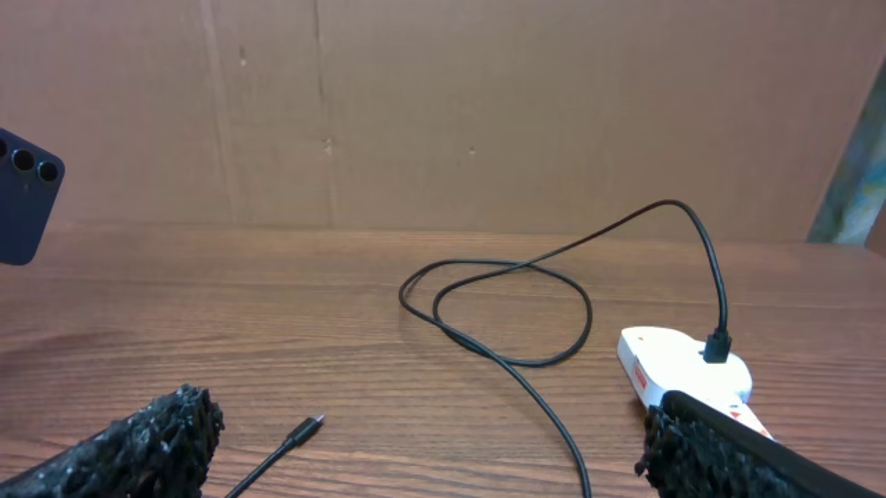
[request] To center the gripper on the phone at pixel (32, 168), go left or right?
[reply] To bring the tool in line with the phone at pixel (32, 168), nudge it left.
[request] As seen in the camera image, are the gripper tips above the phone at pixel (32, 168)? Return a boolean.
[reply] False.
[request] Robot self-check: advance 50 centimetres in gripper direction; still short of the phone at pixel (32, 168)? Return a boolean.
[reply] false
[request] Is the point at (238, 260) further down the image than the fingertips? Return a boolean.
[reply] False.
